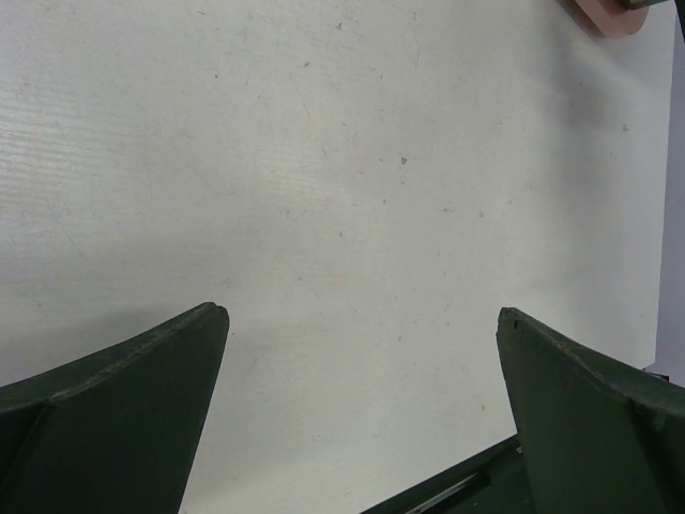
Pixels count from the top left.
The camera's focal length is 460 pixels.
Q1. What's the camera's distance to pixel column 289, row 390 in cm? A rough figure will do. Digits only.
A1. 25

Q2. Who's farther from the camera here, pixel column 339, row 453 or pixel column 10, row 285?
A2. pixel column 339, row 453

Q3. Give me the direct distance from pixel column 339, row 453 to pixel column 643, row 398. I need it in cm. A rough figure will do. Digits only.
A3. 23

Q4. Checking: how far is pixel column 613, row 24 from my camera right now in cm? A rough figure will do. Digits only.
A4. 44

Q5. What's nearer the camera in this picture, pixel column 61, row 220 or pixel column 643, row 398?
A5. pixel column 643, row 398

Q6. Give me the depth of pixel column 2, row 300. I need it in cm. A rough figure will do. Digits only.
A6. 17

